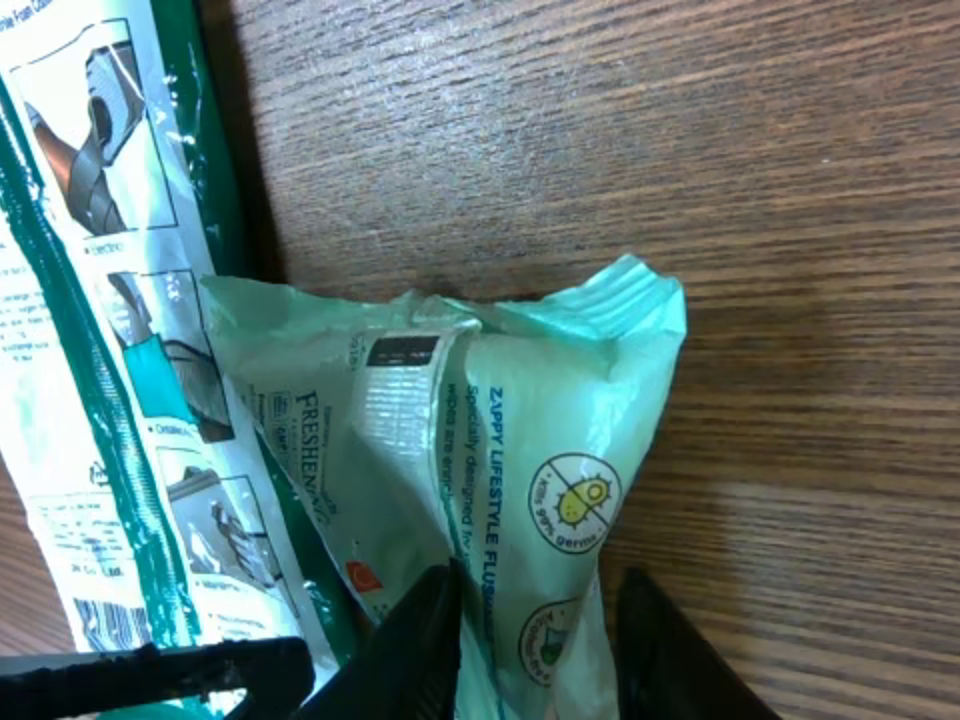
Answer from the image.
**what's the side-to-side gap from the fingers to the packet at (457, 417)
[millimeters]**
Left by 10 millimeters.

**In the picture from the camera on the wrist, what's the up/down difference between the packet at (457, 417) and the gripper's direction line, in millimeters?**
Up by 30 millimeters.

